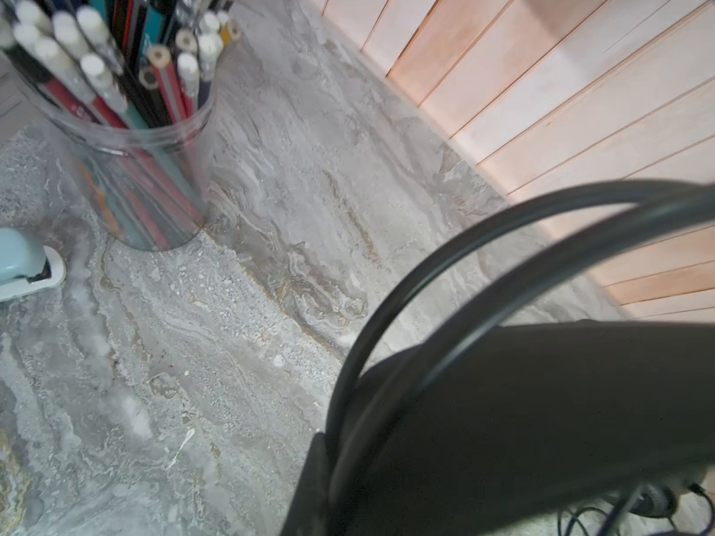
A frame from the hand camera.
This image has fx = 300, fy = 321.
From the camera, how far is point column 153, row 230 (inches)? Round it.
9 inches.
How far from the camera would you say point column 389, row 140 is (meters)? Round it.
0.41 meters.
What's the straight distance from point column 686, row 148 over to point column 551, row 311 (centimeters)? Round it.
25 centimeters.
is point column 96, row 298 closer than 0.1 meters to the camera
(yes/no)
No.
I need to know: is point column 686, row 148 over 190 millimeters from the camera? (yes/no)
Yes.
